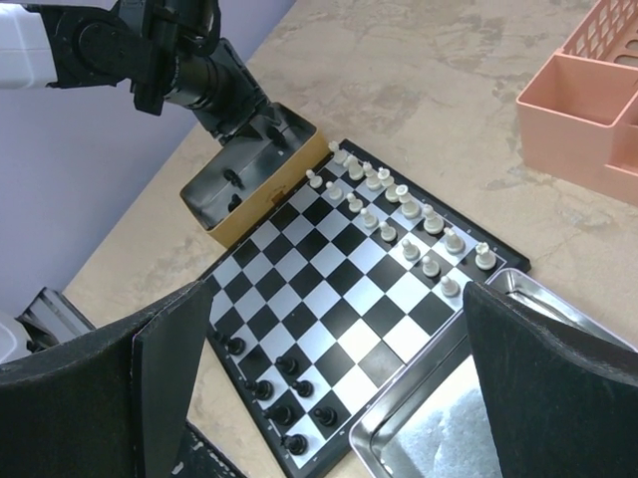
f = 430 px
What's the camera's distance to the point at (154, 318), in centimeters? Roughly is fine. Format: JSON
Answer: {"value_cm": 11}
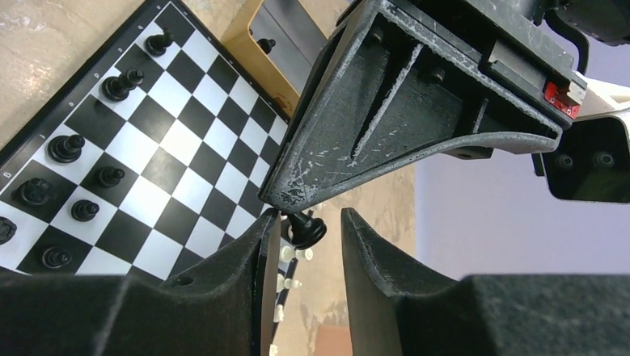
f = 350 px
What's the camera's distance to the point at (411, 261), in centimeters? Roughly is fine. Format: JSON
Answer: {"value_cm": 9}
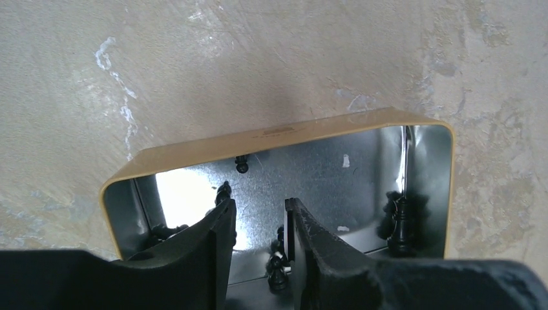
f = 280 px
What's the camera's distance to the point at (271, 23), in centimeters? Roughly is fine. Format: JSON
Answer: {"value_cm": 17}
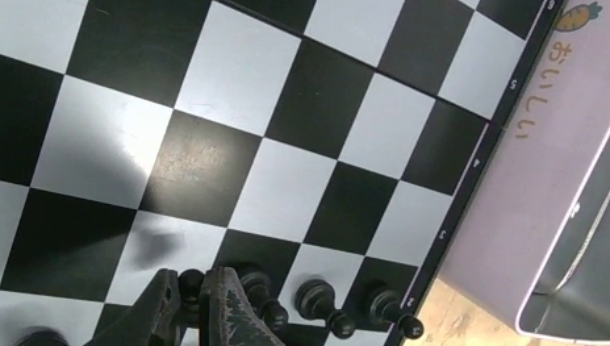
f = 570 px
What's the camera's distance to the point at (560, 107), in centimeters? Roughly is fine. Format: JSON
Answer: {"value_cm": 23}
